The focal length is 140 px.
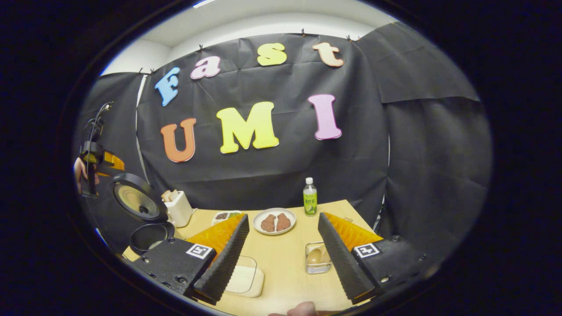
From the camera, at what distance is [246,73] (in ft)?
2.383

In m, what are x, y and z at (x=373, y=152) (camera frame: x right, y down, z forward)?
(0.614, -0.059, 0.794)

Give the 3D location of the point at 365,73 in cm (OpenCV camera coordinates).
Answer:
(61.8, -73.5, 69.8)

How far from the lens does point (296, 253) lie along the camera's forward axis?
1.273 feet

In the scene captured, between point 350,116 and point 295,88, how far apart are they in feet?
1.316

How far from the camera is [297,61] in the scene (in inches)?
28.55

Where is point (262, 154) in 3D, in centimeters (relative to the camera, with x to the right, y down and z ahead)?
(-10.7, -4.0, 80.3)

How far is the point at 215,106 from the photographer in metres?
0.748

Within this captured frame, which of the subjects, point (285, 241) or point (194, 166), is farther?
point (194, 166)

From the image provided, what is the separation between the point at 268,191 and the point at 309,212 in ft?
1.023

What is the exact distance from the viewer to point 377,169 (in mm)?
807

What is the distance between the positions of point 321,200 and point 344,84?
883mm

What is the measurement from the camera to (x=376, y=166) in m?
0.805

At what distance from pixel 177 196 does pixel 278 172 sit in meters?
0.610

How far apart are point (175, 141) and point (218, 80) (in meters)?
0.543

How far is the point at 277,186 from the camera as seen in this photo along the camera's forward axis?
826 millimetres

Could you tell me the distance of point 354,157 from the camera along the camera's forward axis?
81.4 centimetres

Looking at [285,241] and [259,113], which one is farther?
[259,113]

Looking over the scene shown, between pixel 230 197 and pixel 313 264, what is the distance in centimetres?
67.2

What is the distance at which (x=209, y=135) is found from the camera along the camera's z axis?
76.8 centimetres
